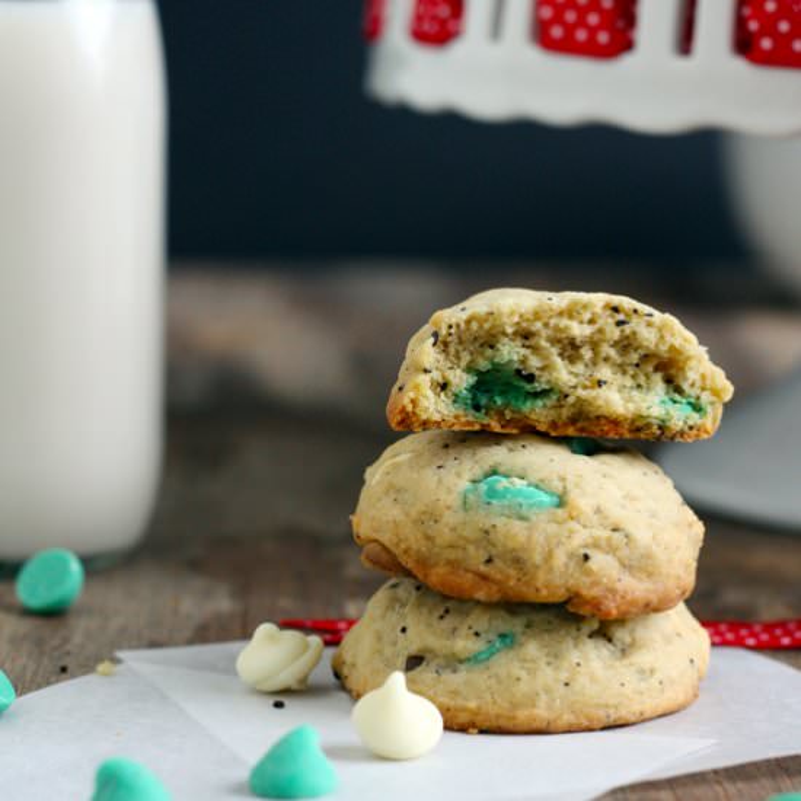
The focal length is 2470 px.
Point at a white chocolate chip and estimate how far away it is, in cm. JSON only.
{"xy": [396, 721], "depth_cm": 35.7}
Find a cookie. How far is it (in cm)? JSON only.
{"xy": [523, 660], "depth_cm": 37.5}
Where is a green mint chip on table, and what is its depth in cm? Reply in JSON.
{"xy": [50, 581], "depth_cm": 44.2}
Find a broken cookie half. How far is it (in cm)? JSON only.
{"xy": [559, 370], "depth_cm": 37.5}
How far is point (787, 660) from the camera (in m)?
0.42
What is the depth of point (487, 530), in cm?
36.9
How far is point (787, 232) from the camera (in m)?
0.57
